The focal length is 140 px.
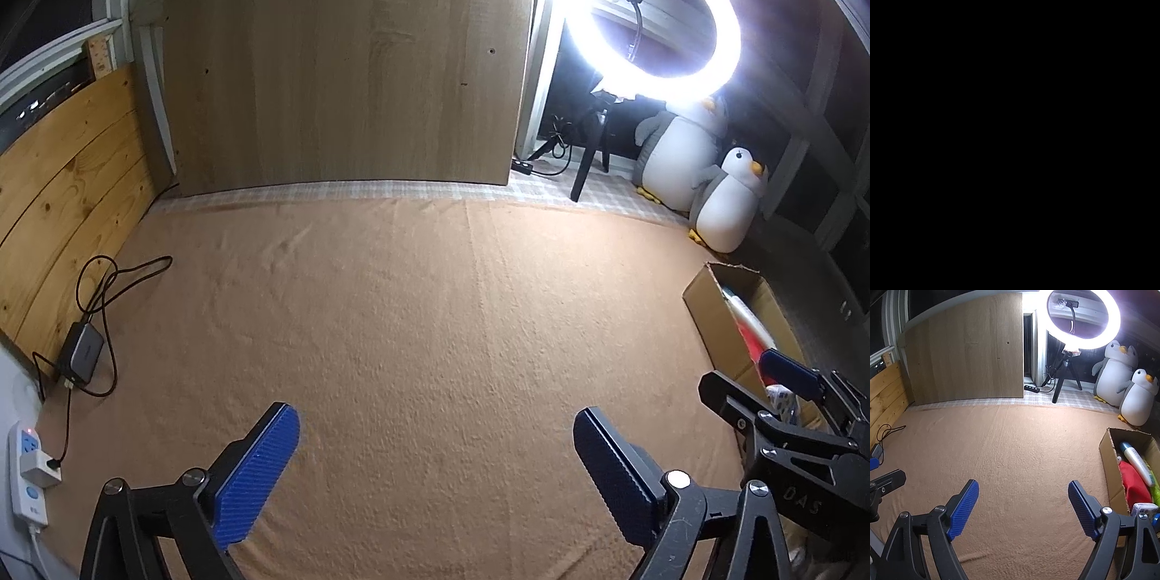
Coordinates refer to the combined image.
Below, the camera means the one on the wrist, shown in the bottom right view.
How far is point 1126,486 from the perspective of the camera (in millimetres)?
177

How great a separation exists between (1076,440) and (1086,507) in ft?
0.959

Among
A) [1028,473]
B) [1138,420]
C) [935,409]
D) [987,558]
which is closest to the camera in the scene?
[987,558]

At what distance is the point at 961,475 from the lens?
28.7cm

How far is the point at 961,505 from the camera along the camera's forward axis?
0.077m

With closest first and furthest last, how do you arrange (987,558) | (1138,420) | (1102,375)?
(987,558) < (1138,420) < (1102,375)

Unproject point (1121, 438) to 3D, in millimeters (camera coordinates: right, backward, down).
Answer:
(271, -275, 4)

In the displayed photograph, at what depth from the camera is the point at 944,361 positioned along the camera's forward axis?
448 mm

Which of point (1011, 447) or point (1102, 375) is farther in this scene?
point (1102, 375)

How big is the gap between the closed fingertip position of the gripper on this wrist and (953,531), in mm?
81

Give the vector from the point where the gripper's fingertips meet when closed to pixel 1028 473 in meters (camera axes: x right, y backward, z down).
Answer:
(0.019, -0.153, 0.035)

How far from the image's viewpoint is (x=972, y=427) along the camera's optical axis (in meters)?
0.400

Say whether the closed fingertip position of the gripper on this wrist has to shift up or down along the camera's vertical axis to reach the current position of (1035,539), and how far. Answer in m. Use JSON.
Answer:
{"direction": "down", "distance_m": 0.130}

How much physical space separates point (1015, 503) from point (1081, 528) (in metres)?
0.135

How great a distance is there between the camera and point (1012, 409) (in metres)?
0.449

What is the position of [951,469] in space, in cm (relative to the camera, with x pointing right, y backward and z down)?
(-15.5, -29.9, 8.1)

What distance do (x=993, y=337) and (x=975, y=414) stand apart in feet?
0.925

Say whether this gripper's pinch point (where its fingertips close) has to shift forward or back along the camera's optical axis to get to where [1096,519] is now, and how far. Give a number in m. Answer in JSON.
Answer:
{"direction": "back", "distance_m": 0.069}

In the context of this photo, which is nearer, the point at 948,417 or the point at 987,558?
the point at 987,558

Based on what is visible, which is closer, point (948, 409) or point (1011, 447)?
point (1011, 447)

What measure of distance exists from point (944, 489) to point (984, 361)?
1.405 feet

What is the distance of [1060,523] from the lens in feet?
0.651

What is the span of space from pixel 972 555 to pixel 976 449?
9.70 inches

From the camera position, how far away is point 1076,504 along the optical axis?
86mm

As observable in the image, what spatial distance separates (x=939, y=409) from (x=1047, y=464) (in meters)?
0.479

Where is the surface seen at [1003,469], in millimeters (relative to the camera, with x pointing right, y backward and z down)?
(-26, -292, 74)

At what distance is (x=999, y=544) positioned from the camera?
0.178 metres
